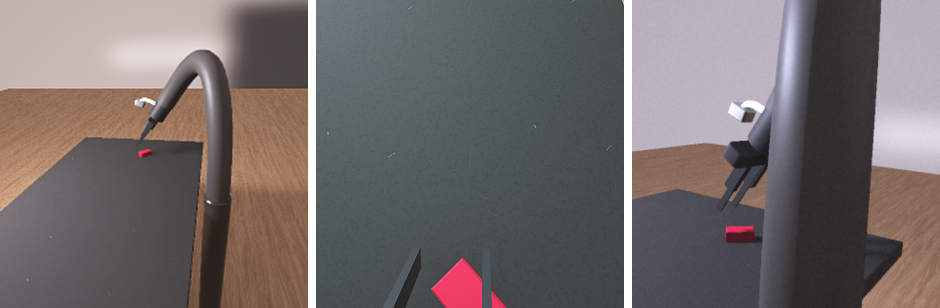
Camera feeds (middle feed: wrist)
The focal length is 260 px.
Range to the spot at pixel (424, 211)? I need it in inches.
Answer: About 9.1 inches
What's the camera depth reading for the spot at pixel (449, 135)? I need it in inches.
Answer: About 10.2 inches
Which has the larger distance to the camera, the spot at pixel (463, 250) or the block at (463, 288)?
Answer: The spot at pixel (463, 250)
Along the viewing direction, how far away is the spot at pixel (500, 219)? I need it in inches.
Answer: About 8.8 inches
How far into the scene is the spot at pixel (509, 39), counting from the camera? I need it in inches.
Answer: About 12.1 inches
Depth estimate for the spot at pixel (454, 250), please. I need it in inches.
Answer: About 8.5 inches
depth of the spot at pixel (329, 304)
I need it in inches.
Answer: About 8.2 inches
